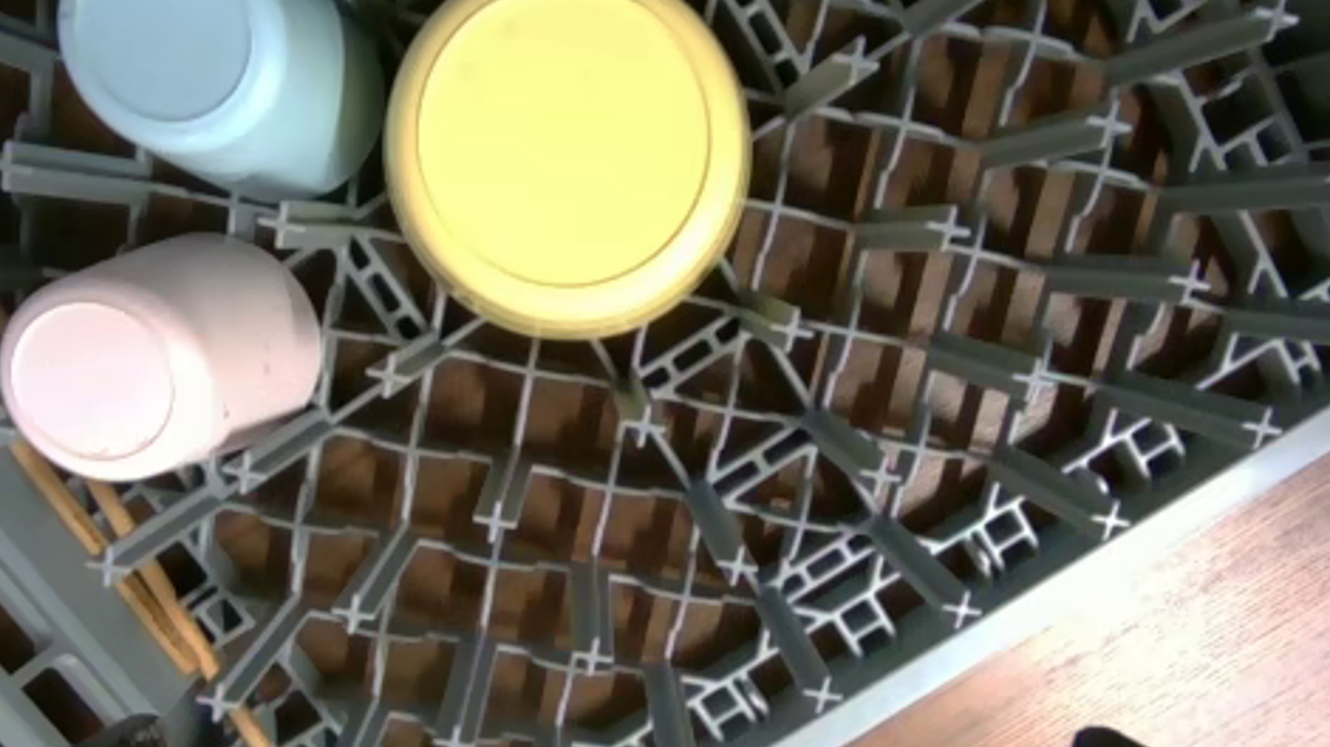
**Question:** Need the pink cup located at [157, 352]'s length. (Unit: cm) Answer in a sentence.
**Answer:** The longest measurement of the pink cup located at [157, 352] is around 10.0 cm.

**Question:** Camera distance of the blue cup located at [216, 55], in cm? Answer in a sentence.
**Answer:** The depth of the blue cup located at [216, 55] is 23.2 cm.

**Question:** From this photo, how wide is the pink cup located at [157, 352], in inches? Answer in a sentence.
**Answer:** The width of the pink cup located at [157, 352] is 2.4 in.

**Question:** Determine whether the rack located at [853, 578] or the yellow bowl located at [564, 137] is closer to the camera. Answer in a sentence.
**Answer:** The nearer to the camera, of the rack located at [853, 578] and the yellow bowl located at [564, 137], is the yellow bowl.

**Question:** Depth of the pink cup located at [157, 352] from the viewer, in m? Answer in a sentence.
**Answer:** Relative to the camera, the pink cup located at [157, 352] sits at a depth of 0.246 m.

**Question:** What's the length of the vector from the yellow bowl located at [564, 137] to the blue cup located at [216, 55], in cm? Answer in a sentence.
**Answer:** Measured in 3D, the distance from the yellow bowl located at [564, 137] to the blue cup located at [216, 55] is 9.1 cm.

